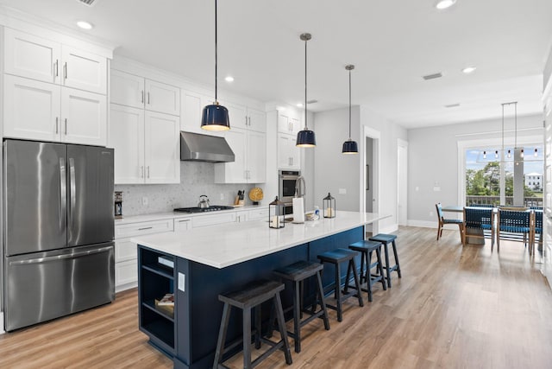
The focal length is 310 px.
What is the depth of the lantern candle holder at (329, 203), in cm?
375.0
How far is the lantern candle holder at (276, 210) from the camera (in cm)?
289.9
